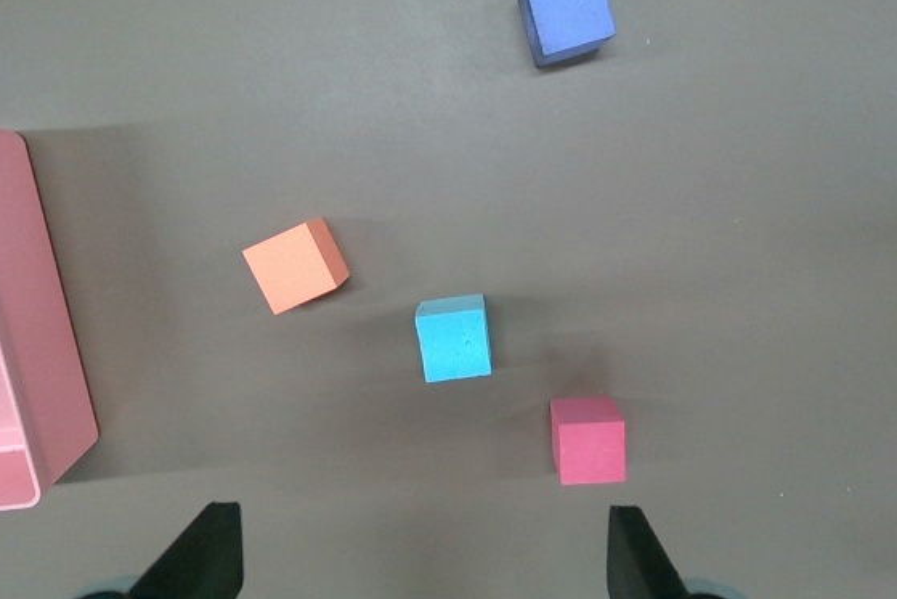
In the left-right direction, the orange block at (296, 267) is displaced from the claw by 132 millimetres left.
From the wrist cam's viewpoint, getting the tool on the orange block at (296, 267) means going up.
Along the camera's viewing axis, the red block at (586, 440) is 550 millimetres out.
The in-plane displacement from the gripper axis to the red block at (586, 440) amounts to 115 millimetres right and 109 millimetres down.
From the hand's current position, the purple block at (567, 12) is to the right.
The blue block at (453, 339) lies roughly 360 millimetres from the fingertips.
